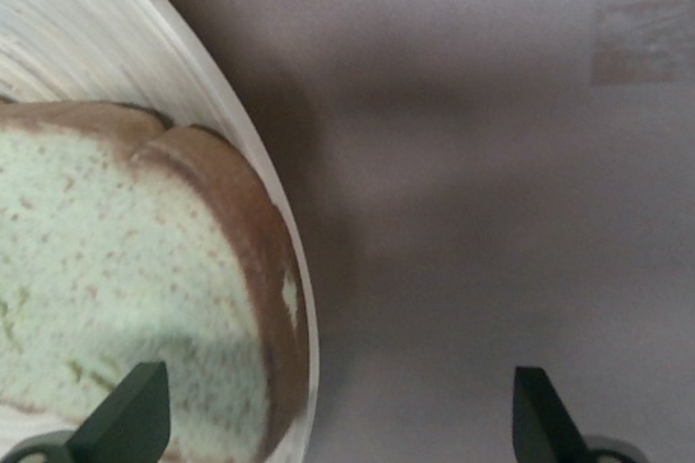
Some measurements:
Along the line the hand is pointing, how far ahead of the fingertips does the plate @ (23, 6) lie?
1.5 cm
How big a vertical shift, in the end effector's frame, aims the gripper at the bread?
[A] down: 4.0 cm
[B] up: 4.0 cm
B
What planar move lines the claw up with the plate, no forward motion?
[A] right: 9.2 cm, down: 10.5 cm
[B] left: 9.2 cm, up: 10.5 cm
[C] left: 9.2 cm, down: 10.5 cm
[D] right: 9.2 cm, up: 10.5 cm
B
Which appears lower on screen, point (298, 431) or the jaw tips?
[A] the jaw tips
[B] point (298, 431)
B
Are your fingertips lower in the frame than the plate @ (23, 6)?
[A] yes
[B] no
A
